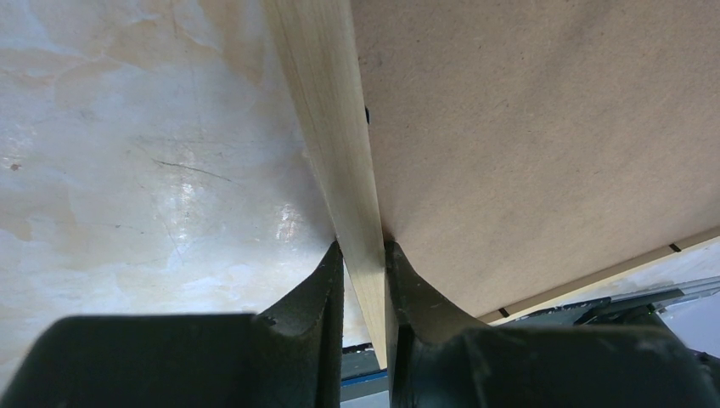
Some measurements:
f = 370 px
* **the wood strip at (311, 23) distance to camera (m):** 0.076
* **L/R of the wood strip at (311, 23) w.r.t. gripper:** left
